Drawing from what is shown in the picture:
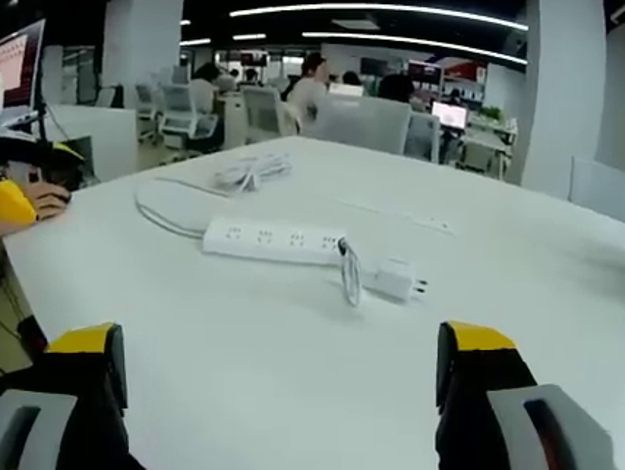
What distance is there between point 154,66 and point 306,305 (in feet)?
16.720

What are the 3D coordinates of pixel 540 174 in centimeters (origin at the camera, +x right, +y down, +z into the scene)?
(199.0, -43.2, 210.5)

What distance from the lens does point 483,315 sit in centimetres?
34.9

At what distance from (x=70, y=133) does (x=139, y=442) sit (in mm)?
2205

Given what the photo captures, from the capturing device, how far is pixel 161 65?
3987 mm

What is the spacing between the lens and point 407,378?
268 millimetres

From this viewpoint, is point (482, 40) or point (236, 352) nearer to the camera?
point (236, 352)

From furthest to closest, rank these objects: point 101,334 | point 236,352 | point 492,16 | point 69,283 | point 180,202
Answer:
point 492,16 → point 180,202 → point 69,283 → point 236,352 → point 101,334

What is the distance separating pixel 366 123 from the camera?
130.3 centimetres

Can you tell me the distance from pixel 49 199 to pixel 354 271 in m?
0.543

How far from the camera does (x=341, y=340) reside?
311mm

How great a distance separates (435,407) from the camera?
0.771 feet

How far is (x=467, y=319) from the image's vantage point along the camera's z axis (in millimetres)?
343

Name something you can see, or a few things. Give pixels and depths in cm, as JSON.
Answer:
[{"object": "power strip", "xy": [274, 242], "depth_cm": 42.5}, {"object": "charger", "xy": [394, 280], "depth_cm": 37.2}]

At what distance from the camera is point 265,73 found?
4.586m

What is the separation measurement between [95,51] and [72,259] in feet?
19.287

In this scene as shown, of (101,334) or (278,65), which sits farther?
(278,65)

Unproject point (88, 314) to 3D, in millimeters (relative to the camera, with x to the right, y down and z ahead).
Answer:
(-246, 99, 274)
